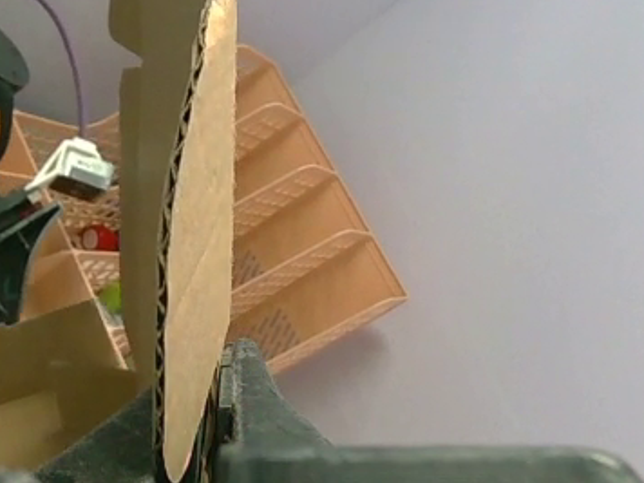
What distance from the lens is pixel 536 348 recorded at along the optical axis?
0.722m

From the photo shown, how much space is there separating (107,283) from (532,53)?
53.9 centimetres

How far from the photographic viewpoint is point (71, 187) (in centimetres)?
52.2

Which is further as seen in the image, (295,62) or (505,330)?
(295,62)

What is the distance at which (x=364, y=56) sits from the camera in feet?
3.175

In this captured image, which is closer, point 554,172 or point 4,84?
point 4,84

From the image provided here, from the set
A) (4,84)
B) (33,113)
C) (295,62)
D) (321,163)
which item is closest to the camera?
(4,84)

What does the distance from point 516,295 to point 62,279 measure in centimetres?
45.2

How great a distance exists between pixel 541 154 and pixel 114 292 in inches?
18.92

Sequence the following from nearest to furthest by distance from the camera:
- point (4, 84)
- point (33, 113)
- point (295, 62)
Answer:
point (4, 84), point (33, 113), point (295, 62)

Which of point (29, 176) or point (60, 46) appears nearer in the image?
point (29, 176)

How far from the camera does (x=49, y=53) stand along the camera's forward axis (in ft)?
2.742

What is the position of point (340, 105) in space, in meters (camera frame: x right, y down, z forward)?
(0.023, -0.180, 0.963)

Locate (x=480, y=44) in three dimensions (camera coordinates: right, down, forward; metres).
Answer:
(0.186, -0.234, 0.875)

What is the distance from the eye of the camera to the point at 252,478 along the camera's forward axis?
0.033 m

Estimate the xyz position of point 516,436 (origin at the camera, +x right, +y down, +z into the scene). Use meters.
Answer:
(0.187, 0.190, 0.703)

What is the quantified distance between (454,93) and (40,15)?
1.616 ft

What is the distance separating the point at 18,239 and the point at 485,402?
482 mm

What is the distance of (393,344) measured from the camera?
31.85 inches

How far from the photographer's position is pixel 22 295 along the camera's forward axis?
467mm

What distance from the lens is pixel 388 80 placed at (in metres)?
0.934

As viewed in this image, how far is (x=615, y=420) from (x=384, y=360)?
0.804 ft

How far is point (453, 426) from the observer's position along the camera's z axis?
741mm
